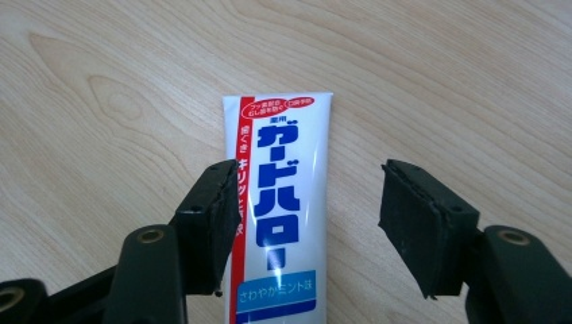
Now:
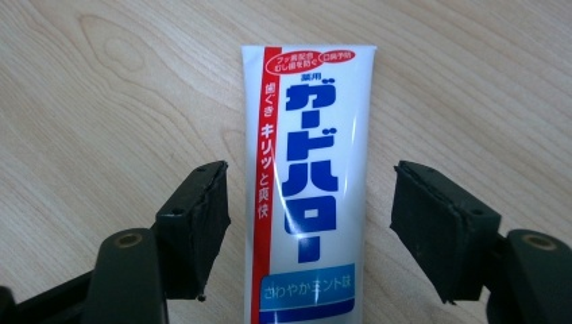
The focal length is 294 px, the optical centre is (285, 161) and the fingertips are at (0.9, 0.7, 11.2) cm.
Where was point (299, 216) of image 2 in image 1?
[268, 232]
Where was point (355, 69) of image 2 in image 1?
[314, 112]
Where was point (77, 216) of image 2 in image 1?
[80, 245]
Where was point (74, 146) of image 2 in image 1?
[80, 184]
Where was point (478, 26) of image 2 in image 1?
[416, 73]
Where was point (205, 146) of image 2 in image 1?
[193, 180]
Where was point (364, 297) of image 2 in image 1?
[329, 303]
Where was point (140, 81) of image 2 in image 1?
[138, 128]
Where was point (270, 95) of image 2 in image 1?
[245, 135]
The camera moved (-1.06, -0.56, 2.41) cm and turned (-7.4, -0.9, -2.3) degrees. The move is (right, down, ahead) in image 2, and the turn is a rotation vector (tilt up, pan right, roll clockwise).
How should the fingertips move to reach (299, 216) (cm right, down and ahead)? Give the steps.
In image 1: (268, 232)
Lens distortion: small
Corrected for the turn = (268, 232) rotated by (7.4, 0.9, 2.3) degrees = (271, 192)
Parallax in x = 271 - 299 = -28 px
Pixels from centre = 271 - 285 = -14 px
Depth = (focal length * move right - pixels from centre * move ahead) / parallax = (294 * (-1.06) - (-14) * 2.41) / (-28) = (-311.64 - (-33.74)) / (-28) = -277.9 / (-28) = 9.9 cm
Right of the camera = (x - centre x) * depth / focal length = (299 - 285) * 9.9 / 294 = 0.5 cm
Down from the camera = (y - centre y) * depth / focal length = (216 - 161) * 9.9 / 294 = 1.9 cm
From the fingertips = (right, down, depth) - fingertips = (0.5, 1.9, 9.9) - (0.9, 0.7, 11.2) = (-0.4, 1.2, -1.3) cm
Would closing now pinch that exact spot? yes
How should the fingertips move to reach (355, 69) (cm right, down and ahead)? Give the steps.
In image 1: (314, 112)
Lens distortion: small
Corrected for the turn = (314, 112) rotated by (7.4, 0.9, 2.3) degrees = (322, 73)
Parallax in x = 322 - 355 = -33 px
Pixels from centre = 322 - 285 = 37 px
Depth = (focal length * move right - pixels from centre * move ahead) / parallax = (294 * (-1.06) - 37 * 2.41) / (-33) = (-311.64 - 89.17) / (-33) = -400.81 / (-33) = 12.1 cm
Right of the camera = (x - centre x) * depth / focal length = (355 - 285) * 12.1 / 294 = 2.9 cm
Down from the camera = (y - centre y) * depth / focal length = (69 - 161) * 12.1 / 294 = -3.8 cm
From the fingertips = (right, down, depth) - fingertips = (2.9, -3.8, 12.1) - (0.9, 0.7, 11.2) = (2.0, -4.5, 0.9) cm
Would closing now pinch that exact spot? no
